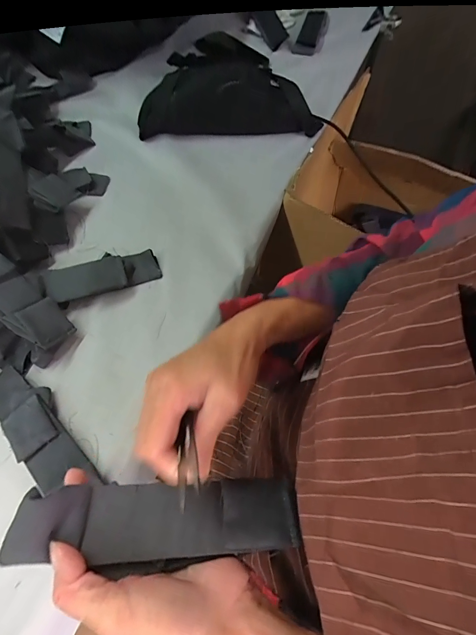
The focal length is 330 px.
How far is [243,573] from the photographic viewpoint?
21.1 cm

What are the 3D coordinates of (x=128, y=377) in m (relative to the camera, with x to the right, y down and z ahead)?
(-0.128, 0.070, 0.384)

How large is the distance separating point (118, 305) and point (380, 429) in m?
0.35

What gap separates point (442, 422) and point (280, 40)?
82.7 centimetres

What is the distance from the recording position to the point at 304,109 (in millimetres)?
511

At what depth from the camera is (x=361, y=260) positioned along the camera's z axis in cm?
31.7

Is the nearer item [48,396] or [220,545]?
[220,545]

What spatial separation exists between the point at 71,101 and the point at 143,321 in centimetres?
50.2

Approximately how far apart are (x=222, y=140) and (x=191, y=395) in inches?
20.45

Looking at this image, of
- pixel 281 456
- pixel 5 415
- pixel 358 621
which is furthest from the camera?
pixel 5 415

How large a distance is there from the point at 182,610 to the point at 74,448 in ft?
0.70

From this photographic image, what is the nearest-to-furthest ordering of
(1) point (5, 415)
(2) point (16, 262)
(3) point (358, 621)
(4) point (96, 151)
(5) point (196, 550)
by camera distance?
(3) point (358, 621)
(5) point (196, 550)
(1) point (5, 415)
(2) point (16, 262)
(4) point (96, 151)

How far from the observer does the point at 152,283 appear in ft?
1.45

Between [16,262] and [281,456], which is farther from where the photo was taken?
[16,262]

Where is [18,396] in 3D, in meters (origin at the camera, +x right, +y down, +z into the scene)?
(-0.242, 0.087, 0.364)

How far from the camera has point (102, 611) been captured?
17.5cm

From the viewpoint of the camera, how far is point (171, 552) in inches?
8.28

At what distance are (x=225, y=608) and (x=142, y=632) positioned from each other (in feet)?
0.15

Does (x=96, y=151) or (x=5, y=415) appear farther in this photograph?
(x=96, y=151)

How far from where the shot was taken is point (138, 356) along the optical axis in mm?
399

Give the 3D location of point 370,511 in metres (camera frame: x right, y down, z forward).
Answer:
(0.072, 0.105, 0.179)

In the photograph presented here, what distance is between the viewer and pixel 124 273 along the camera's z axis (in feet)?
1.40

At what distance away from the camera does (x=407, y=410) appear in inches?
7.09
